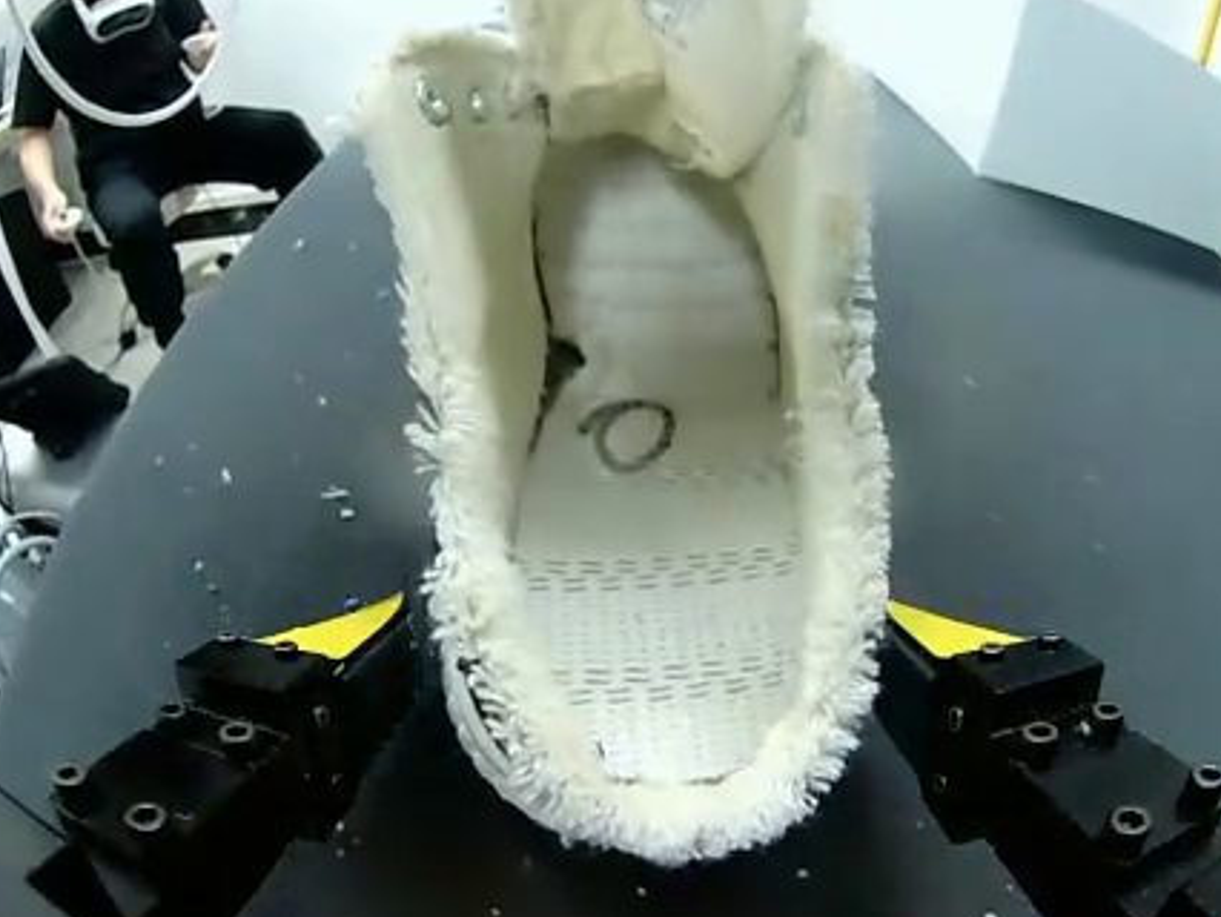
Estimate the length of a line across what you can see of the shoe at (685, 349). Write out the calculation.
Physical size ~ 7.1 cm
Endpoints: (420, 389), (868, 322)
Size in the image = sqrt((868 - 420)**2 + (389 - 322)**2) = 453 px
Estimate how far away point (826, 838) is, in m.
0.091
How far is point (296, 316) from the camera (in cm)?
19.0
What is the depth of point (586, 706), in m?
0.100
